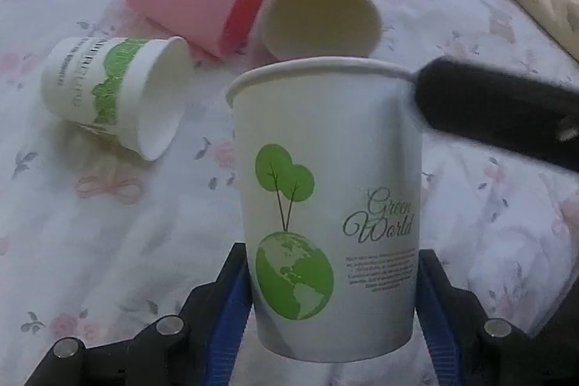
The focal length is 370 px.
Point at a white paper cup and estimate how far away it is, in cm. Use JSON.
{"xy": [325, 131], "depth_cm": 8.9}
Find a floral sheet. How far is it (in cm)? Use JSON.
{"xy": [39, 234], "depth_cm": 16.7}
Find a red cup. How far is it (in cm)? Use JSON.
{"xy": [322, 12], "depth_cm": 23.8}
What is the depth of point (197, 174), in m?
0.227
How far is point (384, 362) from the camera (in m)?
0.207
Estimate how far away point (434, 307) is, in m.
0.092
